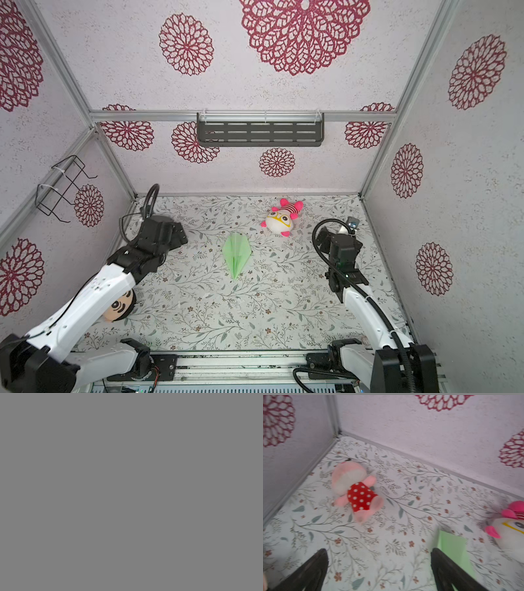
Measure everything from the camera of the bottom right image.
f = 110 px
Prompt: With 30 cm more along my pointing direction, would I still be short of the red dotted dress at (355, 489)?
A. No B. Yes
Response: A. No

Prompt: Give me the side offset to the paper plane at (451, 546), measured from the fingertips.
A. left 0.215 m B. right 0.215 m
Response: B. right 0.215 m

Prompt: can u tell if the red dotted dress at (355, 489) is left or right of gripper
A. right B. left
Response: B. left

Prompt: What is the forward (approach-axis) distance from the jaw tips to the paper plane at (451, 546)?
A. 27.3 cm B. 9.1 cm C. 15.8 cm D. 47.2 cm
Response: C. 15.8 cm

